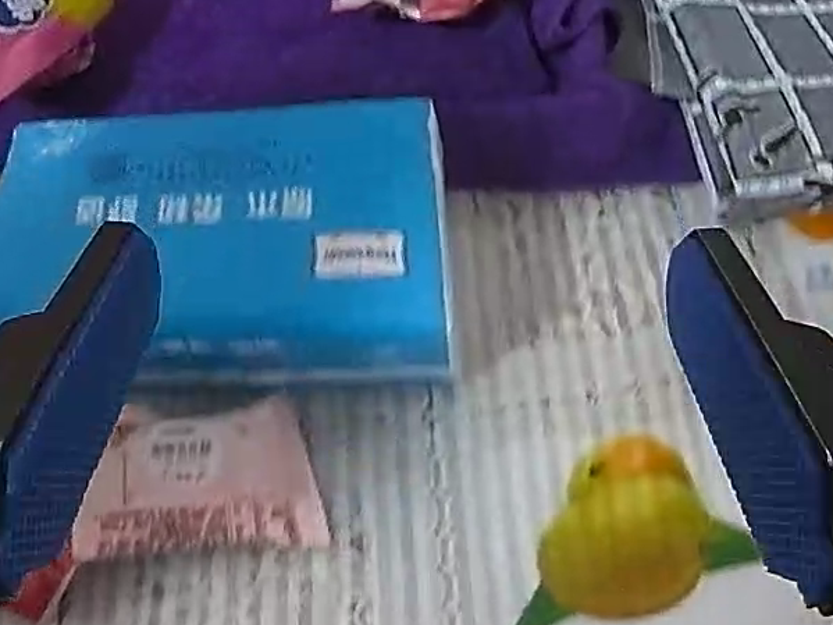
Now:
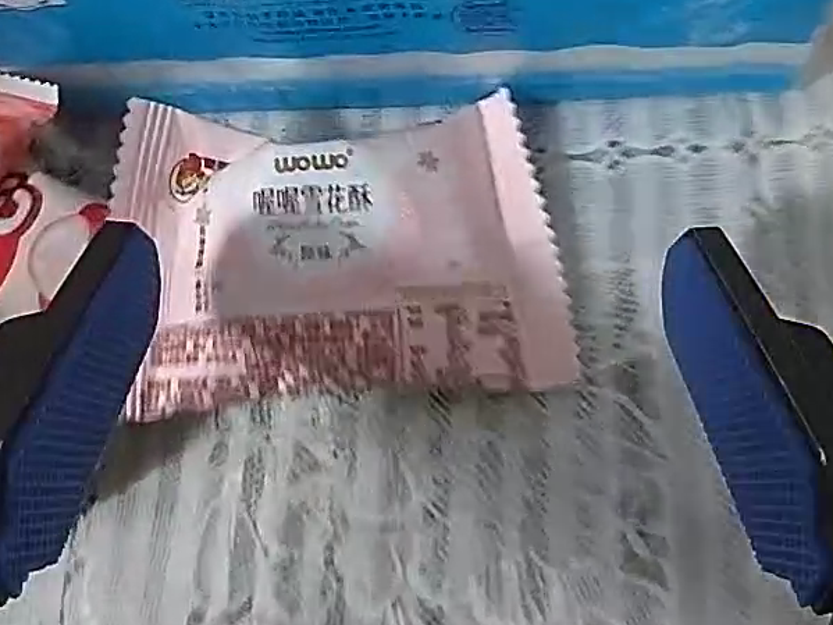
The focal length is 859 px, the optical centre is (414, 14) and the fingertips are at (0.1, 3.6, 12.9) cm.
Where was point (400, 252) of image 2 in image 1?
[228, 477]
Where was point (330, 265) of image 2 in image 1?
[192, 482]
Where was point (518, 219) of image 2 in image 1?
[292, 460]
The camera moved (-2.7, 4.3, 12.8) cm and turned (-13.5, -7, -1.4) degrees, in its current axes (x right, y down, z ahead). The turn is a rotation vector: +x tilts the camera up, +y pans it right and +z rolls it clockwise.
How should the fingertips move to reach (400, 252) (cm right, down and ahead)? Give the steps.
Match in image 1: (228, 477)
Lens distortion: too large to triangulate
Depth ≈ 13.6 cm
Right of the camera = (x - centre x) * depth / focal length = (400 - 414) * 13.6 / 859 = -0.2 cm
Down from the camera = (y - centre y) * depth / focal length = (252 - 14) * 13.6 / 859 = 3.8 cm
From the fingertips = (right, down, depth) - fingertips = (-0.2, 3.8, 13.6) - (0.1, 3.6, 12.9) = (-0.3, 0.2, 0.7) cm
Between the fingers? maybe
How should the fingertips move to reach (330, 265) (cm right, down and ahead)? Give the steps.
Match in image 1: (192, 482)
Lens distortion: too large to triangulate
Depth ≈ 13.4 cm
Right of the camera = (x - centre x) * depth / focal length = (330 - 414) * 13.4 / 859 = -1.3 cm
Down from the camera = (y - centre y) * depth / focal length = (265 - 14) * 13.4 / 859 = 3.9 cm
From the fingertips = (right, down, depth) - fingertips = (-1.3, 3.9, 13.4) - (0.1, 3.6, 12.9) = (-1.4, 0.3, 0.5) cm
Between the fingers? yes
